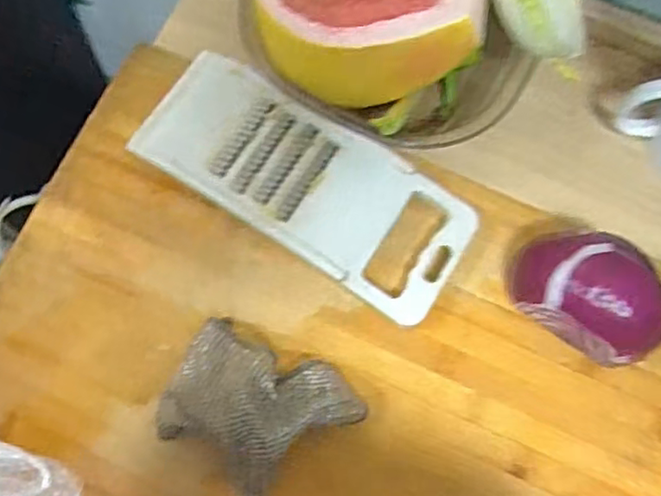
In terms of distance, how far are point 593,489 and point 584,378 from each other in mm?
76

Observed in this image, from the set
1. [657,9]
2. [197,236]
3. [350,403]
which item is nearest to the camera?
[350,403]

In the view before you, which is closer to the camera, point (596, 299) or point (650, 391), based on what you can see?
point (596, 299)

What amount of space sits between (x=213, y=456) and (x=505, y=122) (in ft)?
1.154

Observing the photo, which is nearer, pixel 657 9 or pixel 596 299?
pixel 596 299

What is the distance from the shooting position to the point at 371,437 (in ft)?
1.539

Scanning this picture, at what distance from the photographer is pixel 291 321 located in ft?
1.586

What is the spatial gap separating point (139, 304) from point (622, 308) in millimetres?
334

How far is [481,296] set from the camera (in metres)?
0.502

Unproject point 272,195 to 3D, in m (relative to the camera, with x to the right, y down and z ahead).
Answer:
(-0.042, -0.038, 0.481)

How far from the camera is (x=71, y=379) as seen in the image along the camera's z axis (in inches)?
18.15

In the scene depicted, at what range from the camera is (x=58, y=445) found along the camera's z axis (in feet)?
1.461

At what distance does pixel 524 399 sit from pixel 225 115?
1.004ft

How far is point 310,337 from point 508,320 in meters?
0.147

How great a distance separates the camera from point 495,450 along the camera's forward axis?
47.1 centimetres

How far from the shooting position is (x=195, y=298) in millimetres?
484

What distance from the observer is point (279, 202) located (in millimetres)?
480

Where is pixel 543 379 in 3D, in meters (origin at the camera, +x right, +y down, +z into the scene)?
(0.154, 0.095, 0.487)

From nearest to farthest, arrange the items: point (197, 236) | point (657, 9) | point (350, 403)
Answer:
1. point (350, 403)
2. point (197, 236)
3. point (657, 9)

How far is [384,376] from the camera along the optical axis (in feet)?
1.568

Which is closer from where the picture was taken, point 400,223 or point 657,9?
point 400,223

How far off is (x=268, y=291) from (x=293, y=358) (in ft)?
0.172

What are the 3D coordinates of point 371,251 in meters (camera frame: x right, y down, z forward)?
(0.030, 0.002, 0.482)
